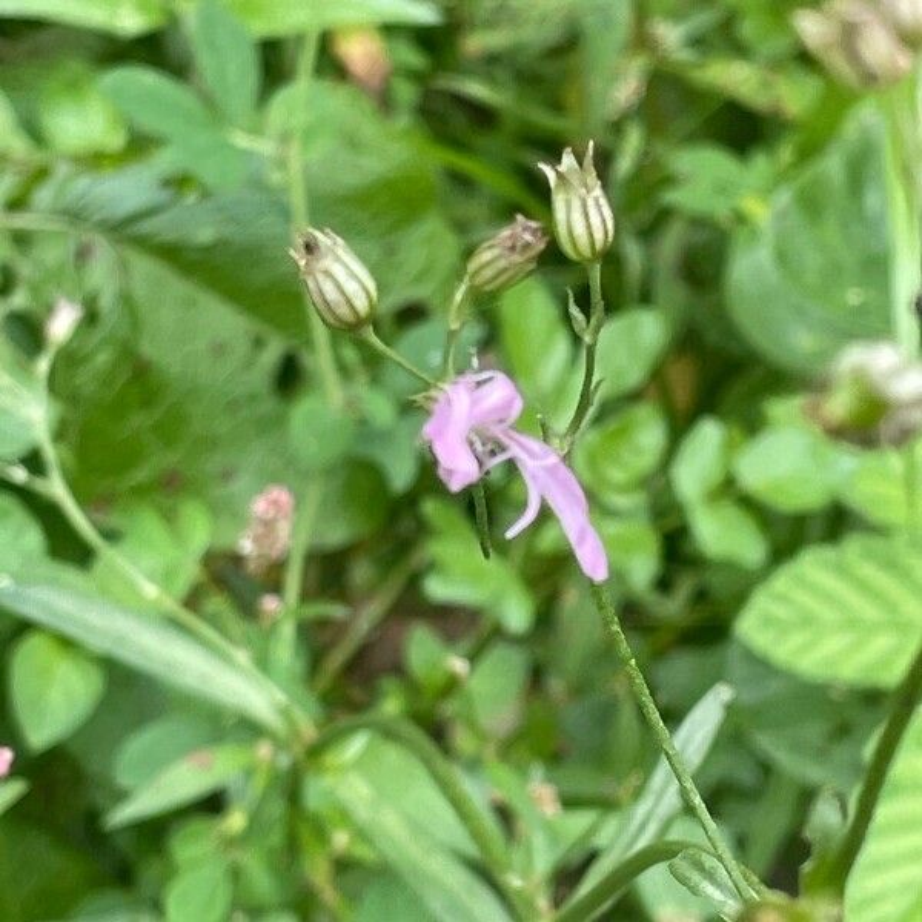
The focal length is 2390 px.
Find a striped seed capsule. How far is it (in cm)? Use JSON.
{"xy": [580, 208], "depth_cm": 19.4}
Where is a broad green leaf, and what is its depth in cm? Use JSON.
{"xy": [816, 257], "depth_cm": 32.7}
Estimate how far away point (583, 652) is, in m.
0.323
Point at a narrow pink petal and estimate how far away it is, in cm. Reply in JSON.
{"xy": [561, 500], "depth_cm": 19.0}
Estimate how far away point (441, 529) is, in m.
0.303
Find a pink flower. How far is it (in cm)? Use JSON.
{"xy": [494, 443], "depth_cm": 19.5}
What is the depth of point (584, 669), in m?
0.324
